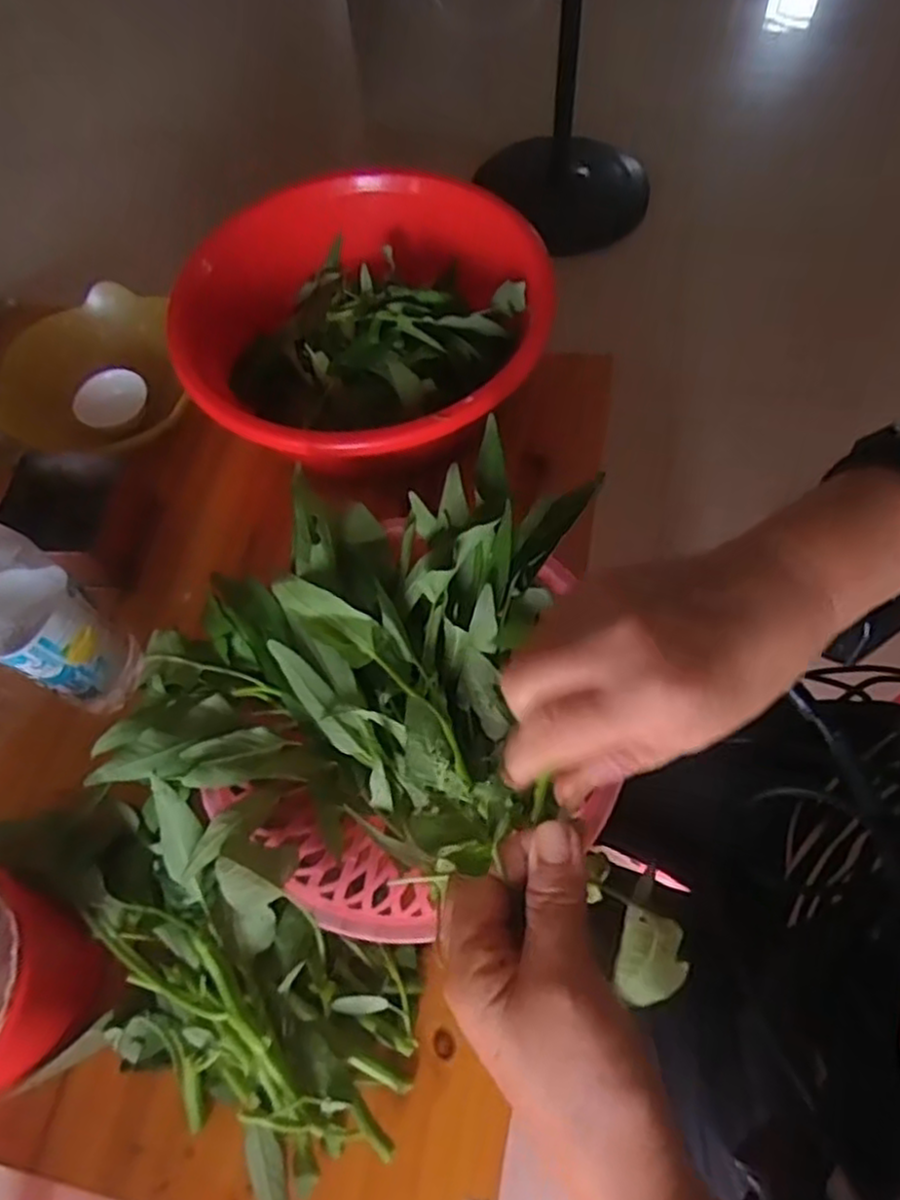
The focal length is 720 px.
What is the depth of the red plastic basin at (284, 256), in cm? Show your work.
Edges: (168, 316), (555, 316)
True size: about 32.3 cm
Apparent size = 555 - 168 = 387 px
Depth = focal length * true size / apparent size = 720 * 32.3 / 387 = 60.1 cm
